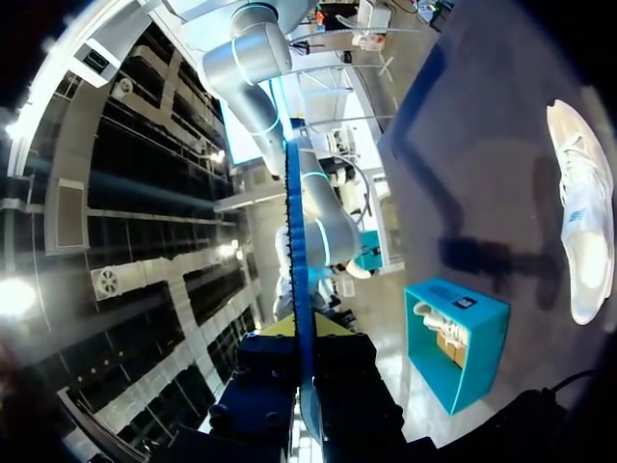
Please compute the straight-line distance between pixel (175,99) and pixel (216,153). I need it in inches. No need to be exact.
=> 92
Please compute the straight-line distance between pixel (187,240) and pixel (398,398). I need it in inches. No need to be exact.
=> 239
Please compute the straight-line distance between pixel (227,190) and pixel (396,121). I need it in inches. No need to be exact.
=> 249
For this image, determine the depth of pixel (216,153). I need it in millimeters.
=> 5635
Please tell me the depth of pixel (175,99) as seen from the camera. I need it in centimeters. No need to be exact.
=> 353
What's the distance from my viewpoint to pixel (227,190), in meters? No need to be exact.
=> 6.16
